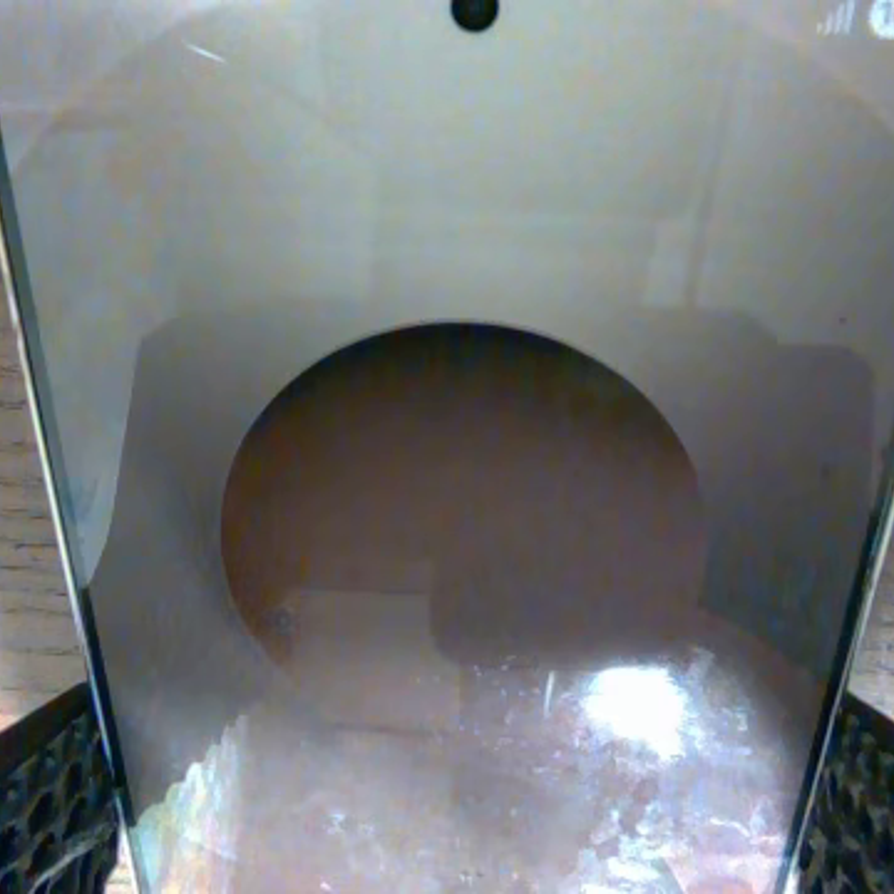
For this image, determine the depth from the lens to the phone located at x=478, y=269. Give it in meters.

0.067

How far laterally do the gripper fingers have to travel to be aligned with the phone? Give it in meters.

right 0.002

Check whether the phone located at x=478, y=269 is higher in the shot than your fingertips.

yes

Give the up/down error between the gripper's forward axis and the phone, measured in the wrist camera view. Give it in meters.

up 0.056

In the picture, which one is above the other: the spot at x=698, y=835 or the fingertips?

the fingertips

